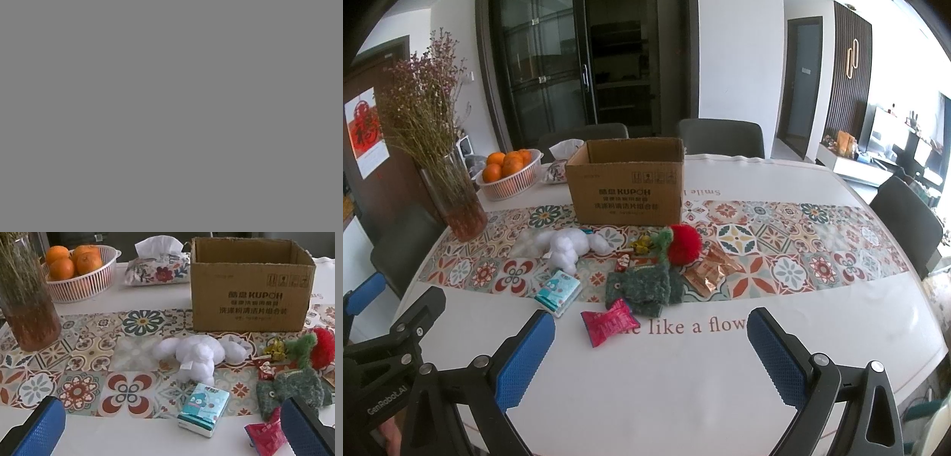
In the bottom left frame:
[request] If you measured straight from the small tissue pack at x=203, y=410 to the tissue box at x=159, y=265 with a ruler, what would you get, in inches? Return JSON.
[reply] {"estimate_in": 17.5}
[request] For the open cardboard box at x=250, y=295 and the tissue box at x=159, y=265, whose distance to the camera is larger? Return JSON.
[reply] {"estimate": "tissue box"}
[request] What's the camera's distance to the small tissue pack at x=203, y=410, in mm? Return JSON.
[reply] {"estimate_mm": 352}
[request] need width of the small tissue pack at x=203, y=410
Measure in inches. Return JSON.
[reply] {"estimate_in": 2.2}
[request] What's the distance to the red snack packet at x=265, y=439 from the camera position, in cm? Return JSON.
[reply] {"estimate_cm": 30.7}
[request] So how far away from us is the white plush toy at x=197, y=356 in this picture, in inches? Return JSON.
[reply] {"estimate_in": 15.5}
